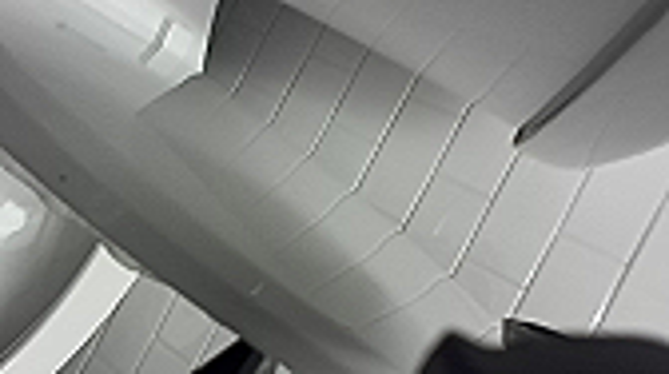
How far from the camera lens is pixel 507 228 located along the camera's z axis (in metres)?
0.47

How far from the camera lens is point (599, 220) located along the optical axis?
447 millimetres

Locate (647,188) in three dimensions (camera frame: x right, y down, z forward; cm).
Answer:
(39.9, -1.0, 44.4)

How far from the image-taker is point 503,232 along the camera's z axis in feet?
1.54

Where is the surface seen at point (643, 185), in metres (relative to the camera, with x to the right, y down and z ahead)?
(0.395, -0.015, 0.445)

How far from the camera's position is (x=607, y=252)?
1.445ft

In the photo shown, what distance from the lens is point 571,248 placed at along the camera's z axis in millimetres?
449

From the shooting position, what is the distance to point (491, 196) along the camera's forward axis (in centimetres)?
48.0

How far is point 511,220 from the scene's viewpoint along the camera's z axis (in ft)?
1.54

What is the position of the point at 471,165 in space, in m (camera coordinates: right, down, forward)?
(0.197, -0.044, 0.492)

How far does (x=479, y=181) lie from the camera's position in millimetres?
487

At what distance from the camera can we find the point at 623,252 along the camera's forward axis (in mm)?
438
